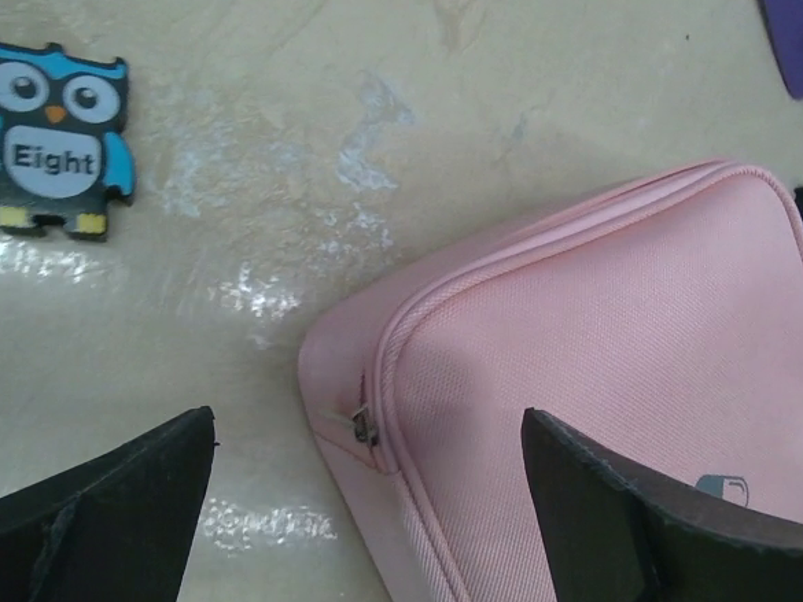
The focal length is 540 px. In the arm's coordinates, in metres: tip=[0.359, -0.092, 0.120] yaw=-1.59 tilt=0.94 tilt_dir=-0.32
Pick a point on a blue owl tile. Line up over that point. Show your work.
Blue owl tile: pixel (47, 133)
Spot straight below the gripper: (285, 393)
Gap right in the picture ≈ -0.094 m
Gap up in the picture ≈ 0.097 m
Picture right, in the arm's axes = (cos(yaw), sin(yaw)) = (cos(-1.59), sin(-1.59)) = (-0.019, -1.000)
Picture up, in the arm's axes = (-sin(yaw), cos(yaw)) = (1.000, -0.019)
Move = gap right * picture right + gap up * picture up = -0.094 * (-0.019, -1.000) + 0.097 * (1.000, -0.019) = (0.099, 0.092) m
Target = tip + move = (0.359, -0.092) + (0.099, 0.092) = (0.458, 0.000) m
Distance to move = sqrt(0.099^2 + 0.092^2) = 0.135 m
Already lined up (within 0.02 m)? 0.135 >= 0.02, so no
